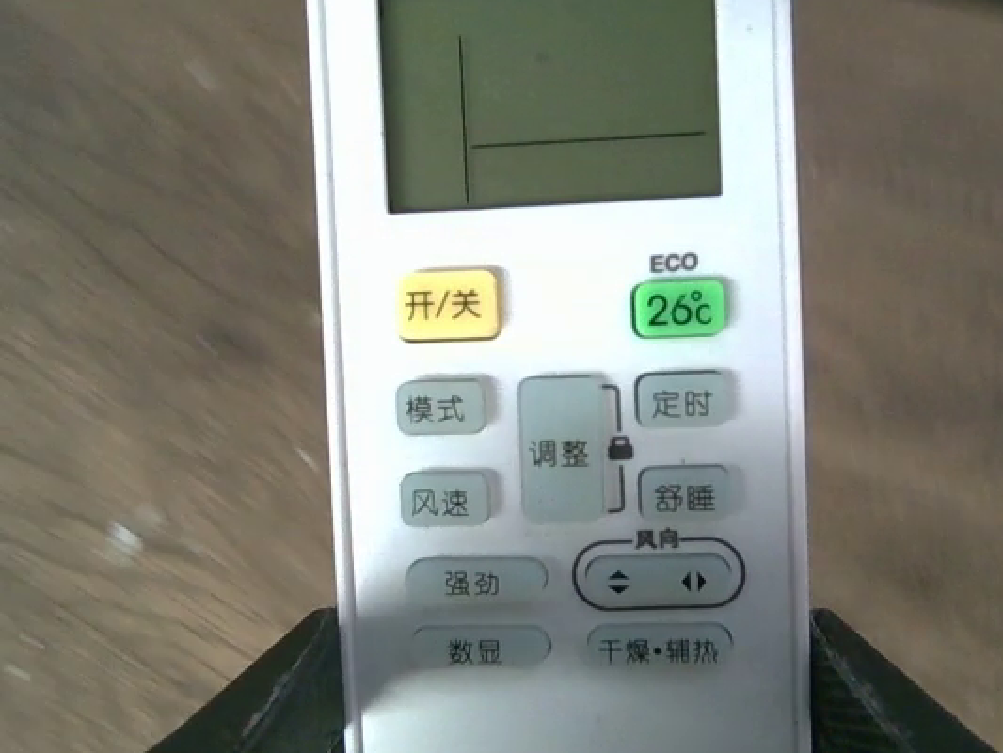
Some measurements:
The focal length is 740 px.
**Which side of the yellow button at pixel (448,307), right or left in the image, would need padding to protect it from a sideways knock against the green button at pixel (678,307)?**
Right

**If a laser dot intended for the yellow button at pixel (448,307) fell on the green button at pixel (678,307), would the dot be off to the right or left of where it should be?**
Right

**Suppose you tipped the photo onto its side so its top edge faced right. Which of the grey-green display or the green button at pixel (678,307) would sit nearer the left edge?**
The green button

